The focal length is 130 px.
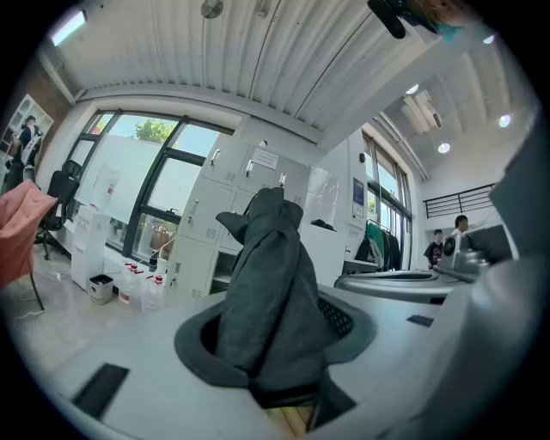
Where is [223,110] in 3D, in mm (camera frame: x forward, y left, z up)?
(1455, 735, 1541)

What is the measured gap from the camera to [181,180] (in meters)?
1.44

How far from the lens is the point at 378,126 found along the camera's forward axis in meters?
3.06

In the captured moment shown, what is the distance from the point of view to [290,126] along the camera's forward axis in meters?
1.69

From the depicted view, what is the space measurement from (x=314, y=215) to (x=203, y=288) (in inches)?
43.88

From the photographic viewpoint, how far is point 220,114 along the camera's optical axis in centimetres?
150.4

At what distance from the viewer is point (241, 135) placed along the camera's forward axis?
1.49 m

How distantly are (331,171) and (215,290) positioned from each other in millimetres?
2166

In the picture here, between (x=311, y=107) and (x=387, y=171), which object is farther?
(x=387, y=171)

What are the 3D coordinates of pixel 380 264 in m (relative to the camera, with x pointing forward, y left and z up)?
(1.606, -1.617, -0.702)

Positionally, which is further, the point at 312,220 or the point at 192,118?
the point at 192,118

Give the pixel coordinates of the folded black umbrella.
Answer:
(270, 292)

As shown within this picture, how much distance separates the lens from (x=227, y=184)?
923 mm

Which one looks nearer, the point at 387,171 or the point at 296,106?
the point at 296,106

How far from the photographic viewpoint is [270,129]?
1.68m

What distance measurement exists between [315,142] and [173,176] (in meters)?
2.15

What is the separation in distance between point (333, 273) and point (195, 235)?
3.837 feet

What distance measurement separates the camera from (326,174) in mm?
1375
